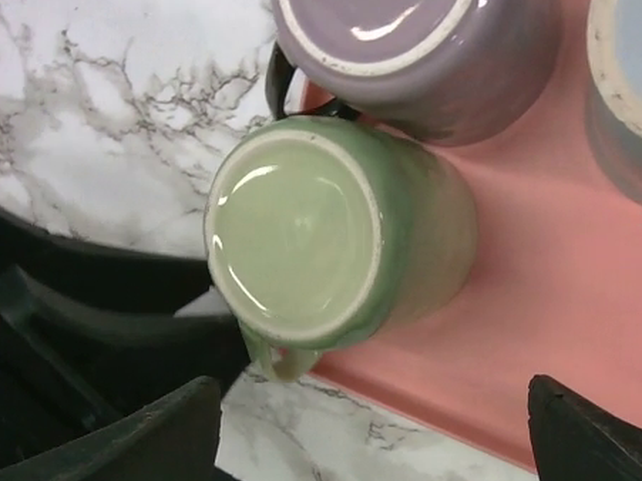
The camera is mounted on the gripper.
- Taking error as where the robot ended minus where it should be, in image x increasing rightward: if it should be at the pale green ceramic mug @ 342,228 but ended at the purple mug @ 443,54, is the error negative or positive?
[A] negative
[B] positive
- B
- To put the pale green ceramic mug @ 342,228 on the opposite side of the purple mug @ 443,54 in the camera's view, should it be moved right or left?
[A] left
[B] right
- B
